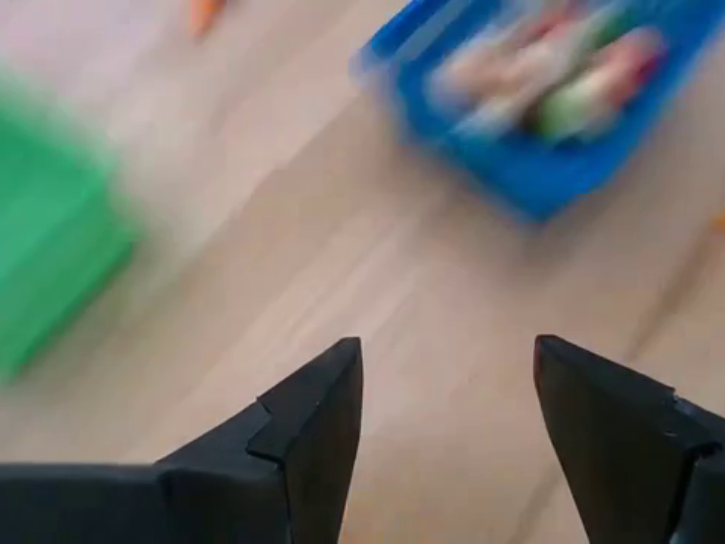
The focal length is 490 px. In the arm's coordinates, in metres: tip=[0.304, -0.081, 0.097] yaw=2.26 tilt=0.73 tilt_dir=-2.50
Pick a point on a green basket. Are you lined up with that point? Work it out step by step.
Green basket: pixel (21, 206)
Spot straight below the gripper: (413, 416)
Gap right in the image: about -0.200 m
Gap up in the image: about 0.104 m
Image right, in the arm's axes = (cos(yaw), sin(yaw)) = (cos(2.26), sin(2.26)) = (-0.636, 0.772)
Image up, in the arm's axes = (-sin(yaw), cos(yaw)) = (-0.772, -0.636)
Move = gap right * image right + gap up * image up = -0.200 * (-0.636, 0.772) + 0.104 * (-0.772, -0.636) = (0.047, -0.221) m
Target = tip + move = (0.304, -0.081) + (0.047, -0.221) = (0.351, -0.302) m
Distance to move = sqrt(0.047^2 + (-0.221)^2) = 0.226 m
Lined up (within 0.02 m)? 0.226 >= 0.02, so no
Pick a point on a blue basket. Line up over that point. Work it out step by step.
Blue basket: pixel (524, 173)
Spot straight below the gripper: (413, 416)
Gap right in the image: about 0.039 m
Gap up in the image: about 0.084 m
Image right, in the arm's axes = (cos(yaw), sin(yaw)) = (cos(2.26), sin(2.26)) = (-0.636, 0.772)
Image up, in the arm's axes = (-sin(yaw), cos(yaw)) = (-0.772, -0.636)
Move = gap right * image right + gap up * image up = 0.039 * (-0.636, 0.772) + 0.084 * (-0.772, -0.636) = (-0.090, -0.023) m
Target = tip + move = (0.304, -0.081) + (-0.090, -0.023) = (0.214, -0.104) m
Distance to move = sqrt((-0.090)^2 + (-0.023)^2) = 0.093 m
Lined up already (within 0.02 m)? 0.093 >= 0.02, so no
